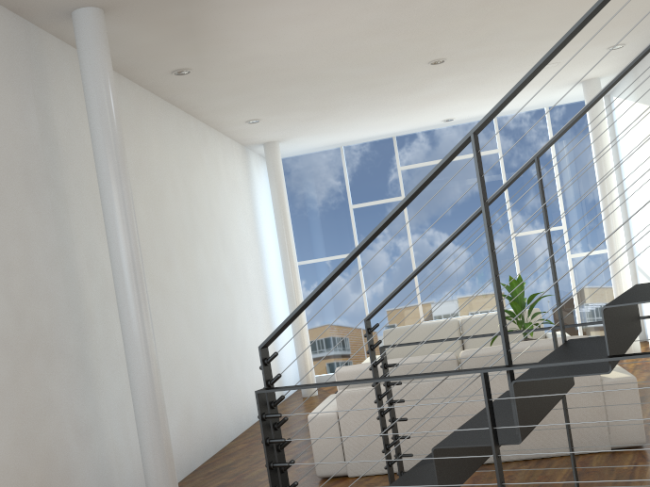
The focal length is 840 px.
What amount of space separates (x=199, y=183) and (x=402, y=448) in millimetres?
2810

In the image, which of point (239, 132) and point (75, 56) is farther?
point (239, 132)

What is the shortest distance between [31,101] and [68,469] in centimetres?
164

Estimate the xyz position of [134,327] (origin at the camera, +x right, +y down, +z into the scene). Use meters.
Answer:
(-0.86, 0.38, 3.73)

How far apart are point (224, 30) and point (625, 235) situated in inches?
208

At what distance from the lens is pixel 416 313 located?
865 centimetres

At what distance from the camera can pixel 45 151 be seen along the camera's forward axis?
378 centimetres

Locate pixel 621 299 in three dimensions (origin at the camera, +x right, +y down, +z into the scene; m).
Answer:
(0.80, 0.15, 2.31)

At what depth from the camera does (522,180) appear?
8547 millimetres

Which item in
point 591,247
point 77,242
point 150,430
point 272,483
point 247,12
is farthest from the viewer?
point 591,247

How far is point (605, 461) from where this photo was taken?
3.87 m

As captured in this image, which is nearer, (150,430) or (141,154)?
(150,430)

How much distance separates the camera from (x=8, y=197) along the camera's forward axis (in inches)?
132

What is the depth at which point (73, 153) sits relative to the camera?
4071mm

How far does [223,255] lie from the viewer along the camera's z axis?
6.47m

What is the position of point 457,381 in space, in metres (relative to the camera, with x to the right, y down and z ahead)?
(0.65, 0.68, 4.14)

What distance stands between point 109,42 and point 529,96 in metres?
4.54

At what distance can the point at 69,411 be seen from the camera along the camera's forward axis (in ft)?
11.6

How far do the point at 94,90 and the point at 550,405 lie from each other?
7.91ft

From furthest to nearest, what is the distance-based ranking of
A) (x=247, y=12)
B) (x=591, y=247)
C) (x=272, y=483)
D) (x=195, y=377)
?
(x=591, y=247)
(x=195, y=377)
(x=247, y=12)
(x=272, y=483)

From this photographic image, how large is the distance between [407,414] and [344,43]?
2.27m

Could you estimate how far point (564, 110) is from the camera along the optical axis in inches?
335

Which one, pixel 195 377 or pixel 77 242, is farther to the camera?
pixel 195 377
